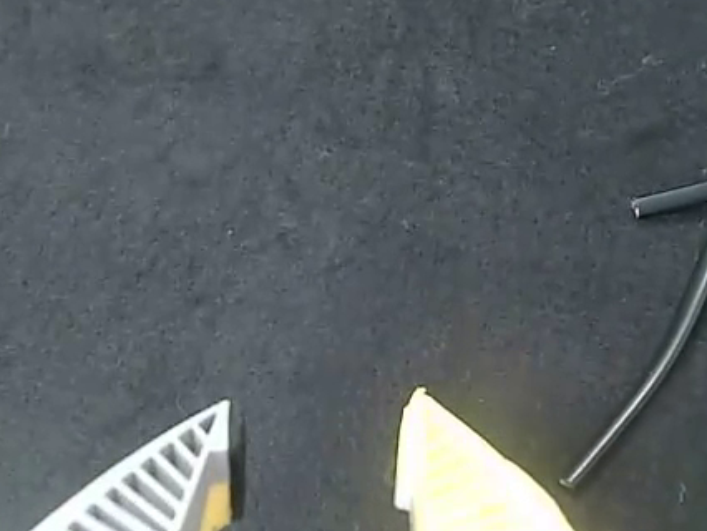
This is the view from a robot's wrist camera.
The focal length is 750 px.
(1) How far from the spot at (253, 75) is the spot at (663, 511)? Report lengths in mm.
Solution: ~150 mm
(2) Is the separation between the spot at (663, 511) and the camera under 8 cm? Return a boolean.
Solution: False
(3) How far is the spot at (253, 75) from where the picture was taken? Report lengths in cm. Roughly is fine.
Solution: ~22 cm
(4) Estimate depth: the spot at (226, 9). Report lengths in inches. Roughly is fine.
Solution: ~9 in
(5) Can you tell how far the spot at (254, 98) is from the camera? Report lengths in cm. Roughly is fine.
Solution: ~21 cm
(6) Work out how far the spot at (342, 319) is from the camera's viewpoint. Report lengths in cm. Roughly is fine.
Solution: ~19 cm
